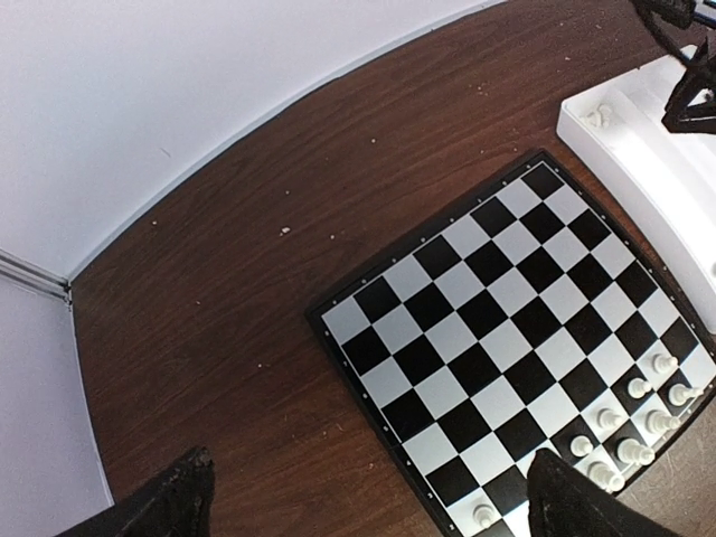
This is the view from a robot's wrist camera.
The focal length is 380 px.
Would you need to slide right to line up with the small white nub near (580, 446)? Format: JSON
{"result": true}
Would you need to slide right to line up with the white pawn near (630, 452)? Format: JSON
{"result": true}
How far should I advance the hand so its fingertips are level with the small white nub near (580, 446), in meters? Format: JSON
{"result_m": 0.100}
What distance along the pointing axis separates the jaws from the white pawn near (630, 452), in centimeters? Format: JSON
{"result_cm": 8.2}
